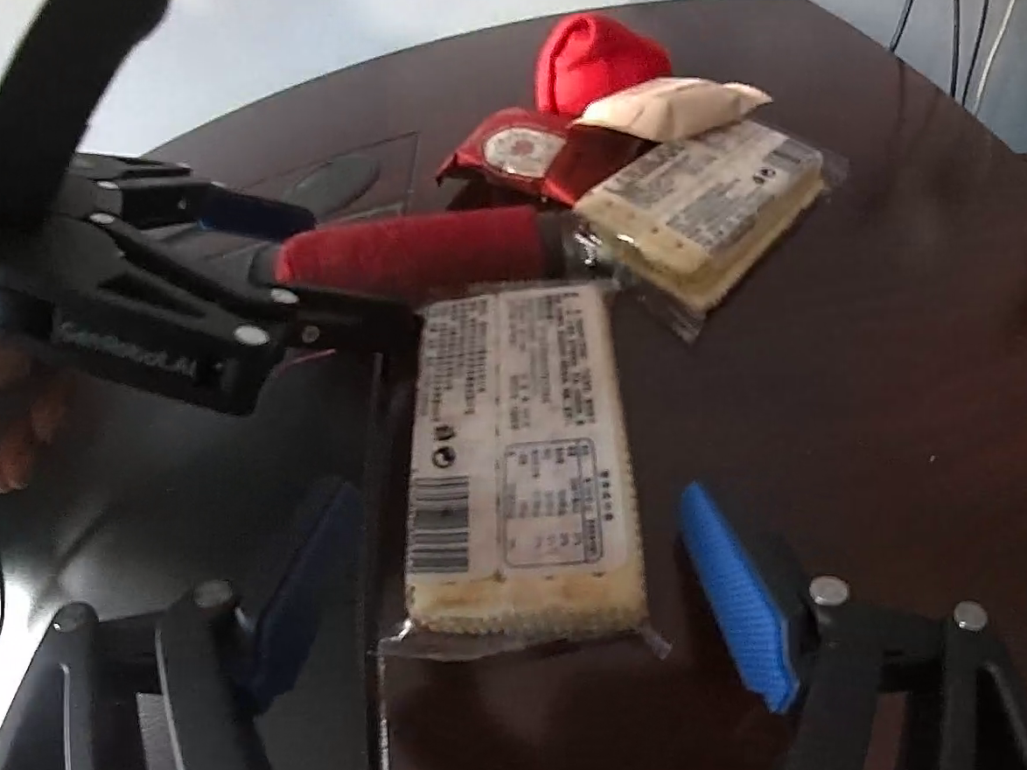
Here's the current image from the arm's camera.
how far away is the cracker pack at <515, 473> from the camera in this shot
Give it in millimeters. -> 130 mm
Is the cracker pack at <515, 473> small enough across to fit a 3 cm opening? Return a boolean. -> false
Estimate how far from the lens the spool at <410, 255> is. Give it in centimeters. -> 17.5 cm
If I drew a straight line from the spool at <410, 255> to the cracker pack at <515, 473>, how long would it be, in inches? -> 3.3 in
